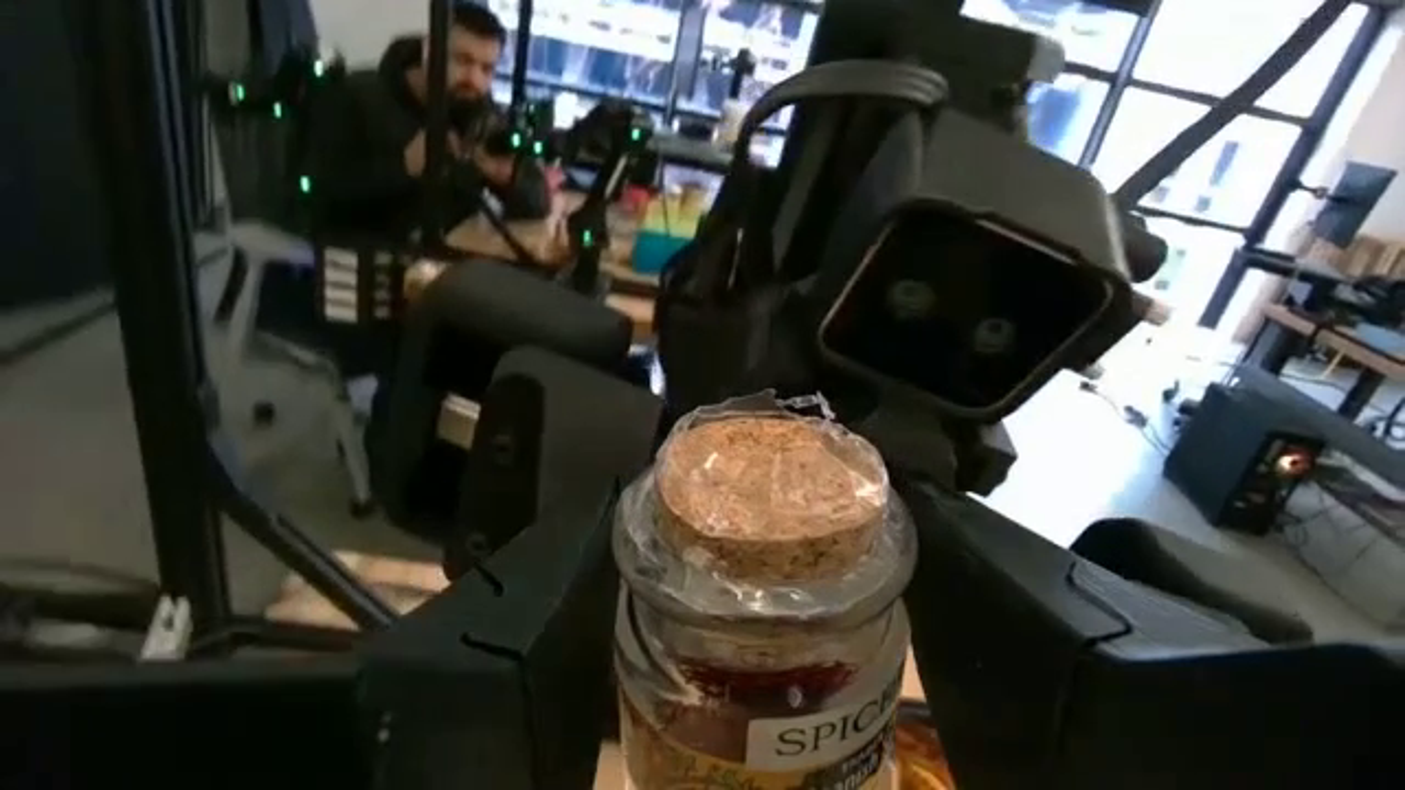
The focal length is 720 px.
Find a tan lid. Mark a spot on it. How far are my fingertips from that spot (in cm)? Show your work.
Where the fingertips would meet: pixel (768, 513), depth ≈ 10.9 cm
Tan lid: pixel (773, 481), depth ≈ 8.8 cm
Forward = object depth − fingertip depth = 8.8 − 10.9 = -2.1 cm
Right of the fingertips ≈ -0.1 cm
Down from the fingertips ≈ -0.8 cm
Total distance = √(forward² + right² + down²) = √((-2.1)² + (-0.1)² + (-0.8)²) = 2.2 cm
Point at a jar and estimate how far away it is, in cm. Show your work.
Pixel: (762, 525)
Opposite edges: (622, 592), (898, 592)
Apparent span = 898 − 622 = 276 px
Physical span ≈ 3.2 cm
Distance = focal length × physical span / apparent span = 720 × 3.2 / 276 = 8.3 cm
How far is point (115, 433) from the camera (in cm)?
210.8
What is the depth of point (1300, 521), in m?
2.987
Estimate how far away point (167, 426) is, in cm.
47.8
